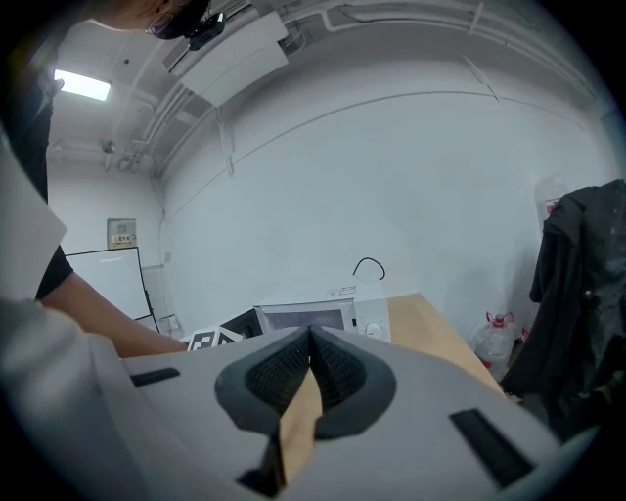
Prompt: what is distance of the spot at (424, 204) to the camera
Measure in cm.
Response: 73.1 cm

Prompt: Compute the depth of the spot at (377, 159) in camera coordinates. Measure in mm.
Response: 791 mm

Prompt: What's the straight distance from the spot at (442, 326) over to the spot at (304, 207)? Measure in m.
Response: 0.964 m

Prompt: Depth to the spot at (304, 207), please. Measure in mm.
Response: 958 mm

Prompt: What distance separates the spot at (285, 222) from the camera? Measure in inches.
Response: 39.7 in

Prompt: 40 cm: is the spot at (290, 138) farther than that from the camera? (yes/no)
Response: yes

